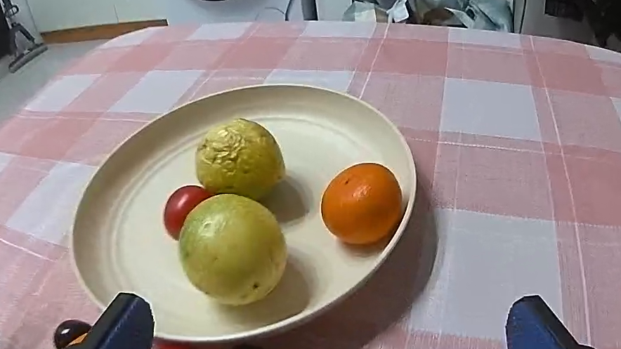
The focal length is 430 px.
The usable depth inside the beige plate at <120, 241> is 2.2cm.
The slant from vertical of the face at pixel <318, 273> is 84°.
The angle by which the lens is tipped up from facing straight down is 50°.
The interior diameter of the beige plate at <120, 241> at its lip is 18.2cm.
